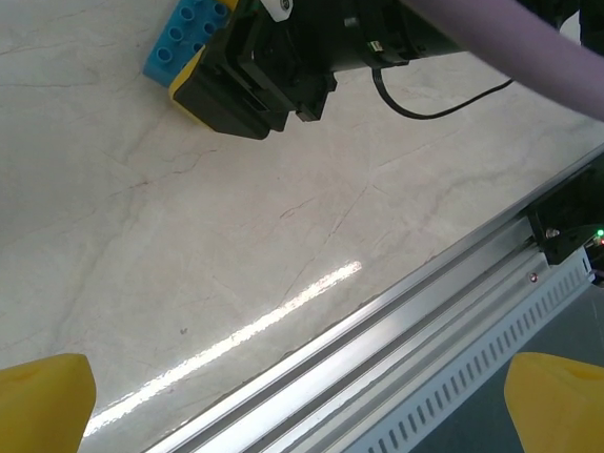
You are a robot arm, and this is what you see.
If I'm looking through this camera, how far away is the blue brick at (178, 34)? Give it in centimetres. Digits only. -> 25.0
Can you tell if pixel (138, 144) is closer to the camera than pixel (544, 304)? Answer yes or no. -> yes
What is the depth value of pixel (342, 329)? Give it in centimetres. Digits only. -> 32.1
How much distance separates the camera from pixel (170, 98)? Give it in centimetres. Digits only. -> 24.3
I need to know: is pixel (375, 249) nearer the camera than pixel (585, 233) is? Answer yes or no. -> yes
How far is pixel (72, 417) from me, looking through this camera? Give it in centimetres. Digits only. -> 8.5
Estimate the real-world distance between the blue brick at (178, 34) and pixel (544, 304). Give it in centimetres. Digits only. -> 42.7
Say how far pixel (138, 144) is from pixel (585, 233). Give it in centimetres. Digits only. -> 45.4
